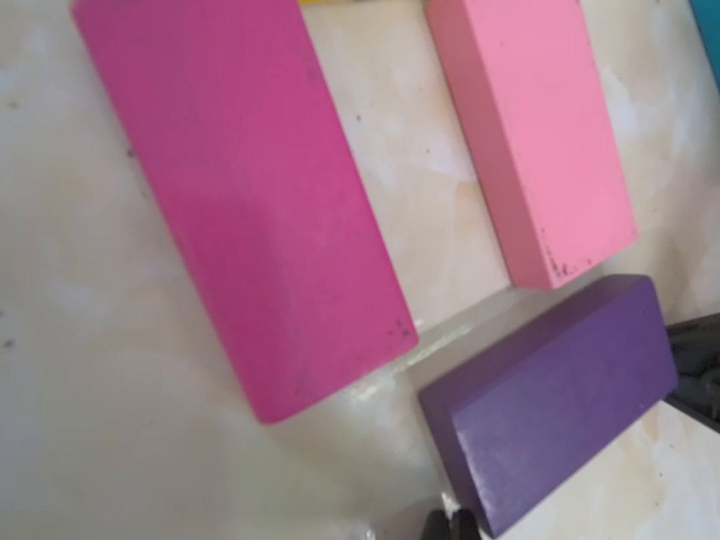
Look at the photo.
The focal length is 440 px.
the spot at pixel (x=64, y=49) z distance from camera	8 cm
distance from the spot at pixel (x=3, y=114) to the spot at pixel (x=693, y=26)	16 cm
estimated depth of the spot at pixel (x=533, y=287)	9 cm
